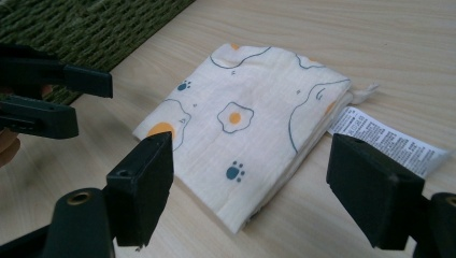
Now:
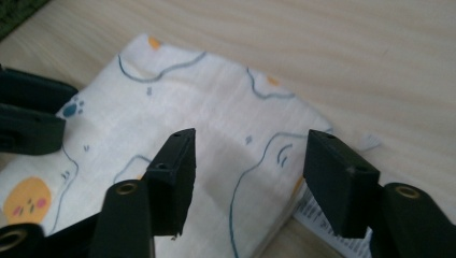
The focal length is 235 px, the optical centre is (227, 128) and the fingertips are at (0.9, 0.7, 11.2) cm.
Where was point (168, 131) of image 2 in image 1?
[249, 90]
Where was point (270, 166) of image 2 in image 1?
[312, 100]
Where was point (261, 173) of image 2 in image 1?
[307, 105]
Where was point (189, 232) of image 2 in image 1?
[265, 137]
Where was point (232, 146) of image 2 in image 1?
[288, 96]
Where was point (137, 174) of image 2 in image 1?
[230, 113]
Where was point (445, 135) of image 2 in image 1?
[427, 86]
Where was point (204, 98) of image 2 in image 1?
[270, 72]
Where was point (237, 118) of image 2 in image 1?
[290, 81]
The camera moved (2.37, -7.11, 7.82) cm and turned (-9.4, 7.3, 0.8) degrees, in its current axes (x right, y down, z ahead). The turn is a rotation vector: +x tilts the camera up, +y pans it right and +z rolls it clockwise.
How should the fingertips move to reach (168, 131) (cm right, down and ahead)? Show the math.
In image 1: (249, 90)
Lens distortion: small
Corrected for the turn = (249, 90) rotated by (9.4, -7.3, -0.8) degrees = (218, 49)
Disparity in y = 49 - 131 = -82 px
Pixels from centre = 49 - 128 = -79 px
Depth = (focal length * move down - pixels from centre * move ahead) / disparity = (235 * (-7.11) - (-79) * 7.82) / (-82) = (-1670.85 - (-617.78)) / (-82) = -1053.07 / (-82) = 12.8 cm
Right of the camera = (x - centre x) * depth / focal length = (168 - 227) * 12.8 / 235 = -3.2 cm
Down from the camera = (y - centre y) * depth / focal length = (131 - 128) * 12.8 / 235 = 0.2 cm
From the fingertips = (right, down, depth) - fingertips = (-3.2, 0.2, 12.8) - (0.9, 0.7, 11.2) = (-4.1, -0.5, 1.6) cm
Would the fingertips close on that exact spot? no
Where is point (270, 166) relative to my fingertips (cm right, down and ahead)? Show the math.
In image 1: (312, 100)
Lens distortion: small
Corrected for the turn = (312, 100) rotated by (9.4, -7.3, -0.8) degrees = (281, 61)
Disparity in y = 61 - 166 = -105 px
Pixels from centre = 61 - 128 = -67 px
Depth = (focal length * move down - pixels from centre * move ahead) / disparity = (235 * (-7.11) - (-67) * 7.82) / (-105) = (-1670.85 - (-523.94)) / (-105) = -1146.91 / (-105) = 10.9 cm
Right of the camera = (x - centre x) * depth / focal length = (270 - 227) * 10.9 / 235 = 2.0 cm
Down from the camera = (y - centre y) * depth / focal length = (166 - 128) * 10.9 / 235 = 1.8 cm
From the fingertips = (right, down, depth) - fingertips = (2.0, 1.8, 10.9) - (0.9, 0.7, 11.2) = (1.1, 1.1, -0.3) cm
Would the fingertips close on that exact spot? yes
